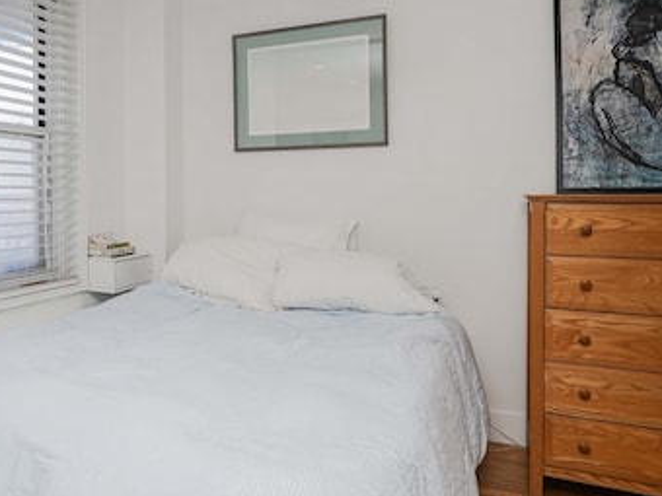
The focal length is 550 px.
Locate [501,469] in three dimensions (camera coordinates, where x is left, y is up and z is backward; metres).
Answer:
(-0.67, -0.91, -2.57)

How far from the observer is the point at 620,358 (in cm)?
218

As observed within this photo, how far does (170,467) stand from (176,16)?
2.70 meters

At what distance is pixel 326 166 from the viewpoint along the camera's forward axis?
2.93 metres

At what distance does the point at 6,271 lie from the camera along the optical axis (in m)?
2.35

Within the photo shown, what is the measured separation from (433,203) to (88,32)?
198 cm

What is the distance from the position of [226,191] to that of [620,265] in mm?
1867

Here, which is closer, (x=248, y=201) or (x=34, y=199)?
(x=34, y=199)

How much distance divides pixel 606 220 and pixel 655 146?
633 millimetres

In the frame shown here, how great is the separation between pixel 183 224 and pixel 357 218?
1.02m

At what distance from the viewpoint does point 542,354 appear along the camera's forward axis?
2.24m

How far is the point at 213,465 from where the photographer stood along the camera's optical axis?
1.03 metres

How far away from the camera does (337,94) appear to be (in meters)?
2.85

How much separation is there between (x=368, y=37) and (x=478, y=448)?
189cm

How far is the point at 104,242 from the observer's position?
2741 millimetres

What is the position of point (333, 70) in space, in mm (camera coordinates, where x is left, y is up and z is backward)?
(-5, 923, -2843)

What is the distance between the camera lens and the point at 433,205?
282cm

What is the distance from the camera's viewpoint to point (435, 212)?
2.82 m

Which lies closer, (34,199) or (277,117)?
(34,199)

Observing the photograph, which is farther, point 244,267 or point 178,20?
point 178,20

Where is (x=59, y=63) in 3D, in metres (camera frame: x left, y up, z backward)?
(1.38, 0.94, -2.53)
